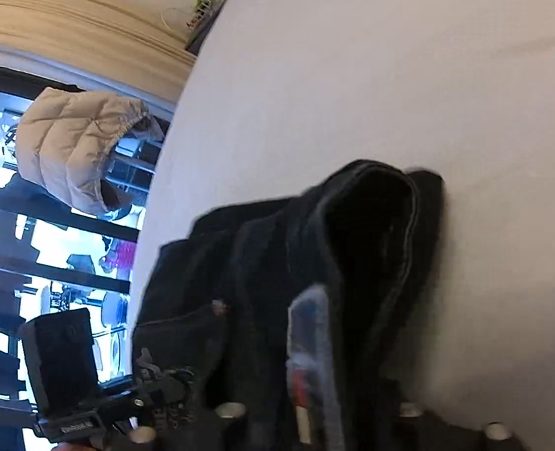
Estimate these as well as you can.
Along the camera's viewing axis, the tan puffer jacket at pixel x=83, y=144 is 100 centimetres out.
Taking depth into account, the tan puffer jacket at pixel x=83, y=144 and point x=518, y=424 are 134 centimetres apart.
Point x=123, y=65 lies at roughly 135 centimetres from the camera.
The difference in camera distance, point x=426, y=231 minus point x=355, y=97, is -8 centimetres.
